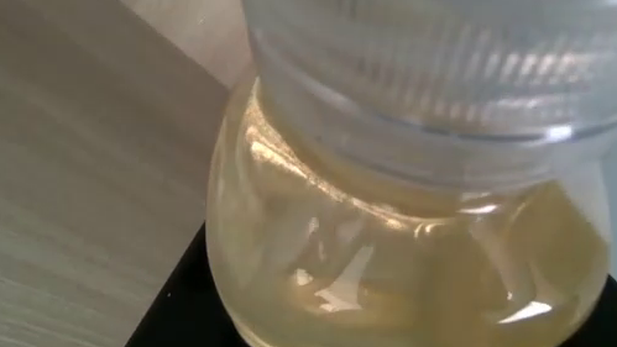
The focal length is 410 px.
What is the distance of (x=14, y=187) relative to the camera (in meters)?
0.34

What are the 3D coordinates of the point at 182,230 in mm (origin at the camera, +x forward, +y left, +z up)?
(445, 136, -62)

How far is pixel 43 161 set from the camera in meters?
0.37

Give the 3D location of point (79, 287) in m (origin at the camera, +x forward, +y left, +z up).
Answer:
(0.341, 0.189, -0.095)

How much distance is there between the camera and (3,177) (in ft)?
1.12

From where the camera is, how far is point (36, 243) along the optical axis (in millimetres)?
334

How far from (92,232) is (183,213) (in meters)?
0.10

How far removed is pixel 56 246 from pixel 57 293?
1.59 inches

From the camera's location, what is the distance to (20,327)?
296 mm

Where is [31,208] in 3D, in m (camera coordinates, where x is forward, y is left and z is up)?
(0.345, 0.229, -0.029)

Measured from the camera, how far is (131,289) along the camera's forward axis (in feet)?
1.22

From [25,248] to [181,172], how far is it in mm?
178

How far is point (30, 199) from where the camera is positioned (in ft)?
1.14

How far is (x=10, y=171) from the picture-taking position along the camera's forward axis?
34.8 cm

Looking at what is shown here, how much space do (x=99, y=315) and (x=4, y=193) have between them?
125 millimetres

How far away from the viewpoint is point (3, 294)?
11.76 inches
